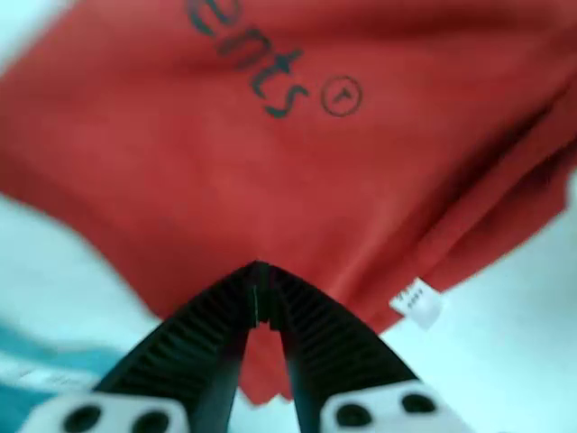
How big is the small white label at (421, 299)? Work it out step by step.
True size ≈ 1.6 cm
Edge pixels: (408, 319), (431, 287)
Size in the image = √((431 - 408)² + (319 - 287)²) = 39 px
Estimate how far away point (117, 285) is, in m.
0.15
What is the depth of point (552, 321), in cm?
15.6
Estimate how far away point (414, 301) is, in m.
0.15
